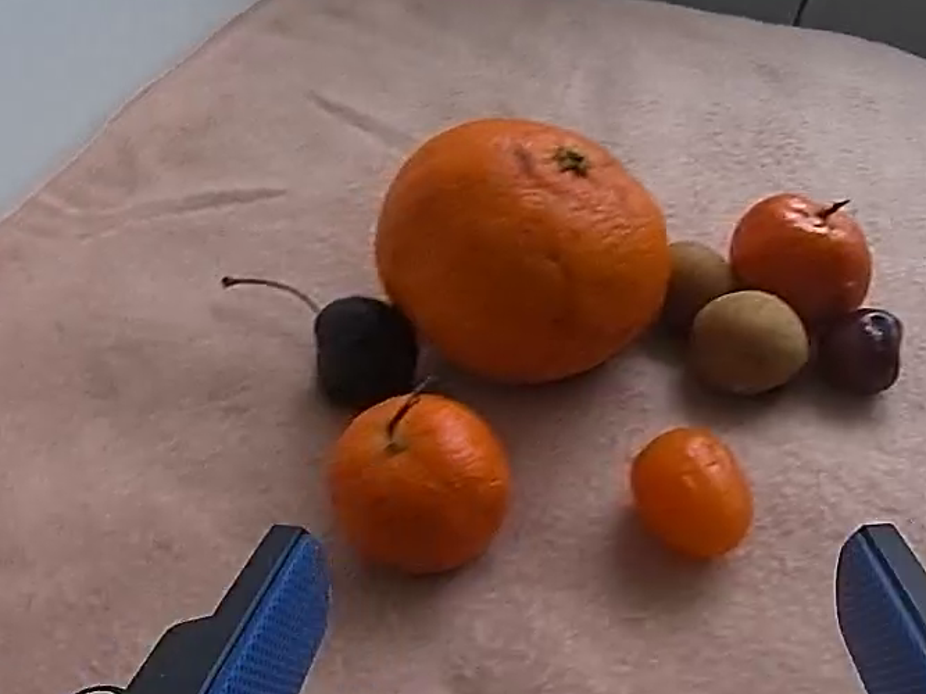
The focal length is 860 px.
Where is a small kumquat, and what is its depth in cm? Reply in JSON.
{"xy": [692, 492], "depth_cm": 17.2}
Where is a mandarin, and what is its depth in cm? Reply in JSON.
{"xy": [417, 482], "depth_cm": 16.0}
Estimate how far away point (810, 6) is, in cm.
50.7
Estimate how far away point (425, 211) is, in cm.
19.0
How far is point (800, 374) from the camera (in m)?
0.225
